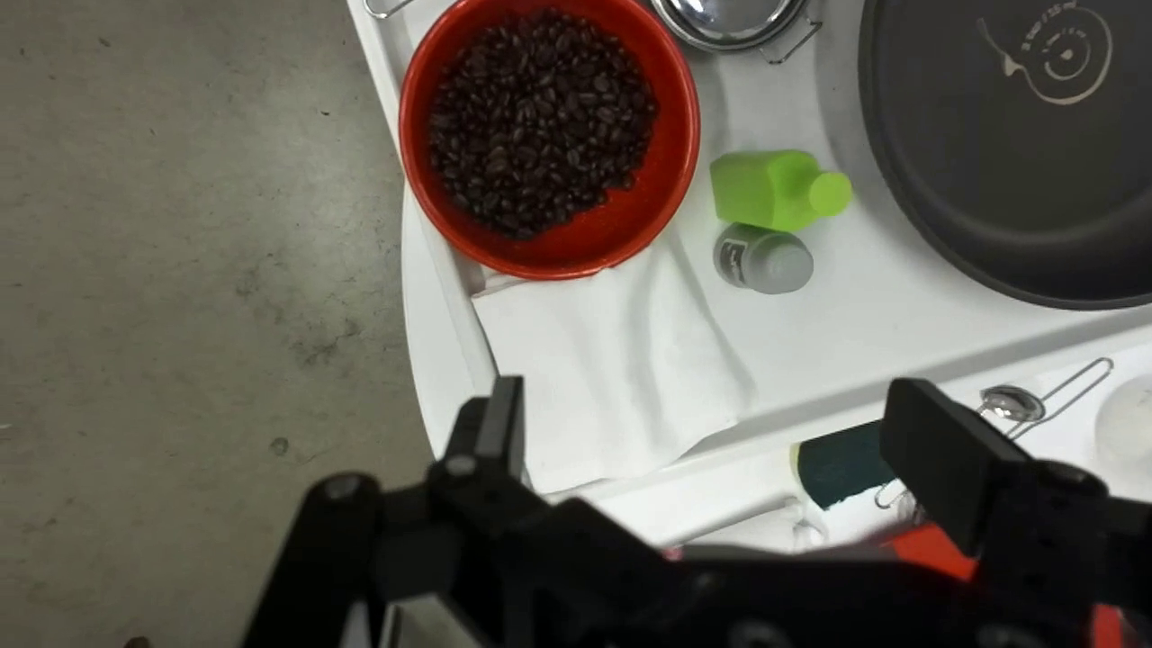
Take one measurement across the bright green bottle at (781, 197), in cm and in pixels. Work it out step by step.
True size ≈ 4.2 cm
Edge pixels: (779, 151), (783, 232)
Size in pixels = sqrt((783 - 779)^2 + (232 - 151)^2) = 81 px
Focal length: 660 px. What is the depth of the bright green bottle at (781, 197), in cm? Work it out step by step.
Depth = focal length * true size / size in pixels = 660 * 4.2 / 81 = 34.2 cm
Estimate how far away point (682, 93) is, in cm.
36.3
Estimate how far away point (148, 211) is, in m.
1.124
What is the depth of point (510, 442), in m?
0.126
